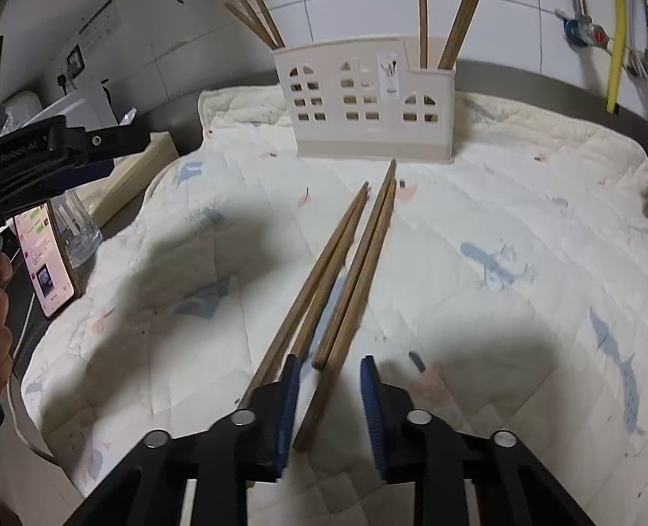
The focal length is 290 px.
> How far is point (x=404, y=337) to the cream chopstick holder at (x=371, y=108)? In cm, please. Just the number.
23.6
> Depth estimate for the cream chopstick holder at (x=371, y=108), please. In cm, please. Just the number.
27.0
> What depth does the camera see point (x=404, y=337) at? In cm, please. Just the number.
15.1
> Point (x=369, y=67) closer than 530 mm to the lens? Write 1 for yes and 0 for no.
1
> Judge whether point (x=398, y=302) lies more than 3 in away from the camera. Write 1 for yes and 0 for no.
1
